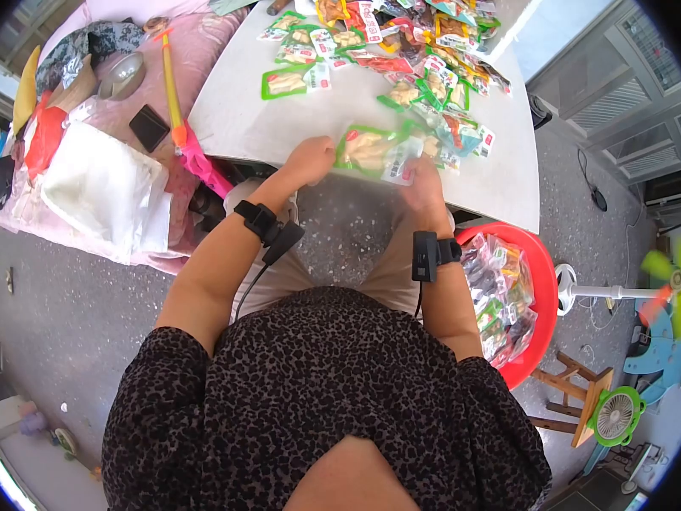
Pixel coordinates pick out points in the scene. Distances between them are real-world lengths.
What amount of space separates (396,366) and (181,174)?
1.983ft

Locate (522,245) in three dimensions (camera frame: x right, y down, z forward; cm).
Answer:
(73.3, -4.0, 85.8)

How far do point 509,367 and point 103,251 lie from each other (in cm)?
132.4

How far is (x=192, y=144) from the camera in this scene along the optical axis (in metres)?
0.422

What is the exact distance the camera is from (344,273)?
0.902 m

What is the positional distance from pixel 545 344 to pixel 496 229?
529 millimetres

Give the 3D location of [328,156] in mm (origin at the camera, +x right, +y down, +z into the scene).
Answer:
(-18, -150, 376)

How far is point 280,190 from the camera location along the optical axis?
336 millimetres

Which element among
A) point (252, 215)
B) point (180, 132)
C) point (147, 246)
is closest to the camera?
point (252, 215)

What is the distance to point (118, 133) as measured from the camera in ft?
1.517

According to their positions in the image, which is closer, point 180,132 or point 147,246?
point 180,132

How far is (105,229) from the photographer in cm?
38.8

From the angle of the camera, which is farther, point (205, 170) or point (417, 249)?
point (205, 170)

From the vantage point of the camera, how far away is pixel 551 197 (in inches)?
39.51

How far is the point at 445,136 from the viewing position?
17.15 inches

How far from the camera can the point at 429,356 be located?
0.226m

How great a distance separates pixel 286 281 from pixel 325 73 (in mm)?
430

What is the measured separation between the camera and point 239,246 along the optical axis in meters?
0.307

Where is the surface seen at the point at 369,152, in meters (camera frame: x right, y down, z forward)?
(0.049, -0.166, 0.396)

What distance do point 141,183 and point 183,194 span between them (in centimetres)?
16.6

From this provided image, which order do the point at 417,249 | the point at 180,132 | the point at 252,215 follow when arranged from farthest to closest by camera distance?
the point at 180,132, the point at 417,249, the point at 252,215

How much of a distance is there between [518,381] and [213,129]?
52.87 inches

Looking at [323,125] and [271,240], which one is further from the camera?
[323,125]
